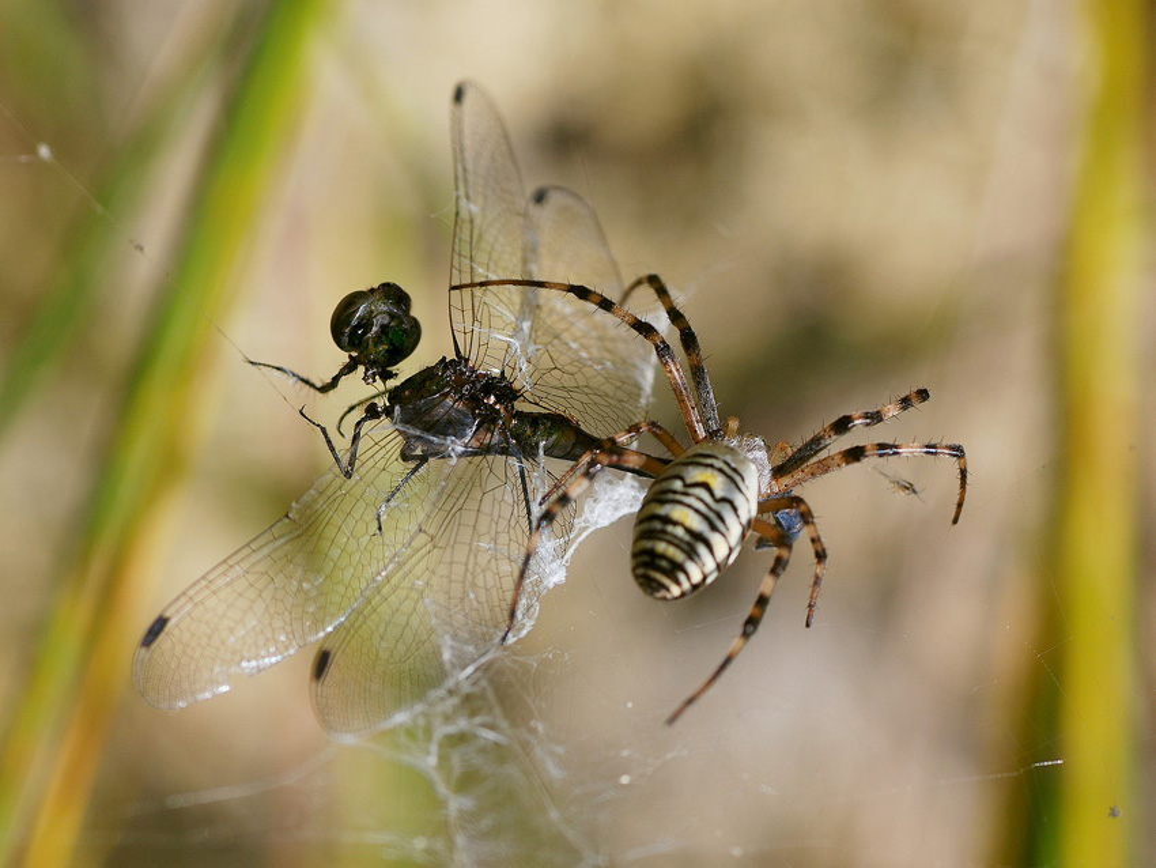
Q1. Tell me the distance between the camera and the spider at 711,479. Use metres. Leave out the unit.
A1. 0.063

Q2. Find the distance between the dragonfly at 427,470 and the camera. Use metres. Leave out the unit.
A2. 0.073

Q3. What distance separates point 309,295 from the camera in metres? Leave out the unit.
A3. 0.092

Q4. How far apart are the dragonfly at 427,470 and the spider at 711,479 in real space, point to point in metres? Leave out the unit.
A4. 0.023

Q5. i need the depth for point 102,301
Use metres. Leave out the unit.
A5. 0.090

Q6. Along the viewing direction, how far away is point 778,38 in metres? Leave out the unit.
A6. 0.094

Q7. From this vantage point, how far off is point 797,187 in metres? Leave out the unit.
A7. 0.094

